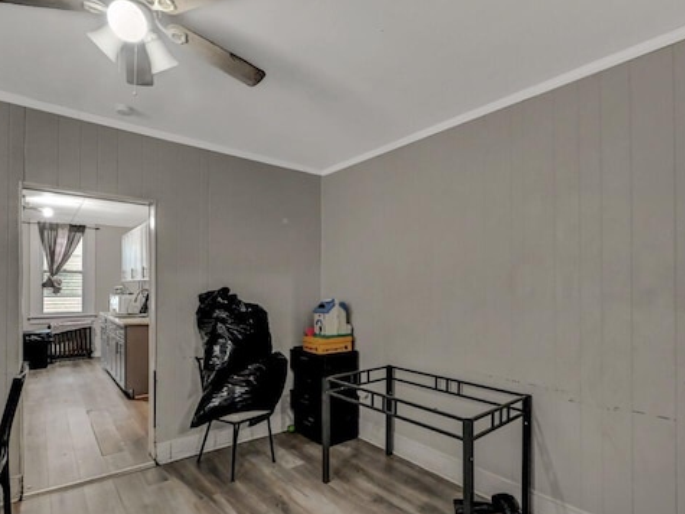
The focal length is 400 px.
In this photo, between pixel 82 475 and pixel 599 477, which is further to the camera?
pixel 82 475

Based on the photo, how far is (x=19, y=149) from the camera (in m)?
2.53

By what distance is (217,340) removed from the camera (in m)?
3.05

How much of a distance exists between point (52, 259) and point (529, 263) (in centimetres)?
779

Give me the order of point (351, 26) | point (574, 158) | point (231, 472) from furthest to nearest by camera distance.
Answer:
point (231, 472), point (574, 158), point (351, 26)

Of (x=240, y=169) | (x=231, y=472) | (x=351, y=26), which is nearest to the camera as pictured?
(x=351, y=26)

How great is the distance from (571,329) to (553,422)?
0.56 m

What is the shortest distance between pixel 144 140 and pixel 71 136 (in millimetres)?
494

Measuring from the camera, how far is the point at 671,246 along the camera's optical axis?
1.99 m

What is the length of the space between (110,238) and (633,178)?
319 inches

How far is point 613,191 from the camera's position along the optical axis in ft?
7.17

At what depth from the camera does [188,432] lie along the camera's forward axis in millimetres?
3129

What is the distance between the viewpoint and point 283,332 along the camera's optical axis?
3742mm

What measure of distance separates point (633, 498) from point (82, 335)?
791cm

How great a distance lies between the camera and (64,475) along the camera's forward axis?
8.93 feet

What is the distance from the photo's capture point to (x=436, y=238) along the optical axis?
3.04 m

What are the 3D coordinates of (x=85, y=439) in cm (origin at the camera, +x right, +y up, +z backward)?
(-231, -164, -340)

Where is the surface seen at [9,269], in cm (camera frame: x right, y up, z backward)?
(-216, -8, -247)

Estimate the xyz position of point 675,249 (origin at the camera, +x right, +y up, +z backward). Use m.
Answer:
(1.59, 0.03, -1.98)

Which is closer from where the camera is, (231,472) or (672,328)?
(672,328)

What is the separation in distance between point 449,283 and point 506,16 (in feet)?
5.46

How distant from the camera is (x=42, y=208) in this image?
5.66 metres

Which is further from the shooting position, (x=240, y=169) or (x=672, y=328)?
(x=240, y=169)
